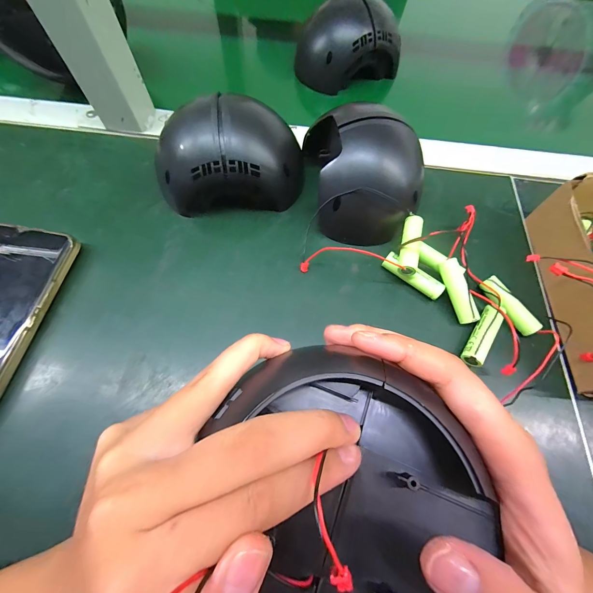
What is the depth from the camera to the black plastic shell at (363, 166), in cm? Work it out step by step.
Opposite edges: (364, 102), (364, 246)
Physical span parallel to the image plane: about 12.3 cm
Span in the image = 246 - 102 = 144 px
Focal length: about 280 px
Depth = focal length * physical span / span in the image = 280 * 12.3 / 144 = 23.9 cm
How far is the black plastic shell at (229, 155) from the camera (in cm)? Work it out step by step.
Opposite edges: (154, 156), (302, 156)
Physical span parallel to the image plane: about 12.5 cm
Span in the image = 302 - 154 = 148 px
Depth = focal length * physical span / span in the image = 280 * 12.5 / 148 = 23.6 cm
